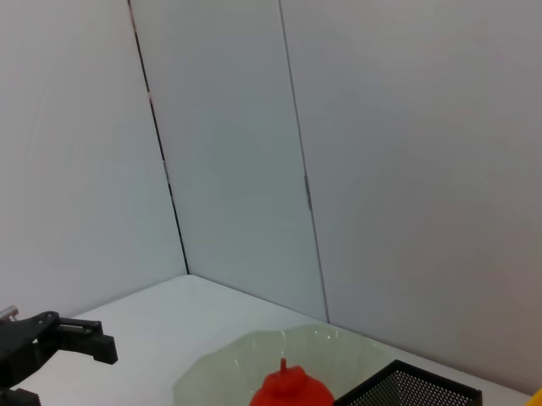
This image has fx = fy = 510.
camera-to-surface at (518, 210) distance	45.4 cm
camera-to-surface at (192, 191) distance	91.2 cm
camera-to-surface at (2, 270) distance	82.8 cm
